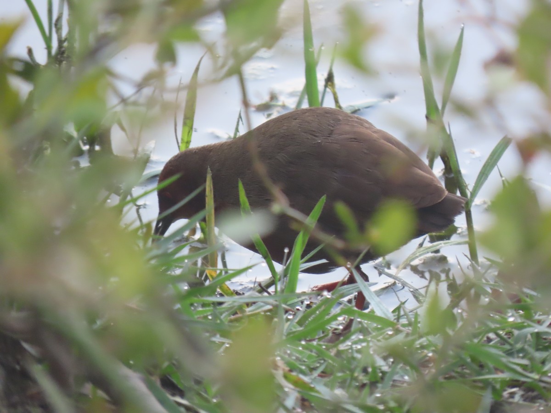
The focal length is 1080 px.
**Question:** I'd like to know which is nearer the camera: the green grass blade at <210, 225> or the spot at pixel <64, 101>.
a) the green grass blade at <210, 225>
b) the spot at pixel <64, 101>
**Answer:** b

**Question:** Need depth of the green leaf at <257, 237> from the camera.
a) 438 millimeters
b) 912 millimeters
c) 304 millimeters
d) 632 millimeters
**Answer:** d

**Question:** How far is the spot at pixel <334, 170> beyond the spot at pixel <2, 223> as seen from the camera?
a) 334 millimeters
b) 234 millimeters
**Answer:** a

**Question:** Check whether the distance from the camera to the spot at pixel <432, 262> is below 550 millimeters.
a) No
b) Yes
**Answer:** a

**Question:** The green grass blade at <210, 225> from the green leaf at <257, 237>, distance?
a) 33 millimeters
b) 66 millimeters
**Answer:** a

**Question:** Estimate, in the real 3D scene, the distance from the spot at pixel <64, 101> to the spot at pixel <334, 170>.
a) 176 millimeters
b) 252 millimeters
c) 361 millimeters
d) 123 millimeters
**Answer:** c

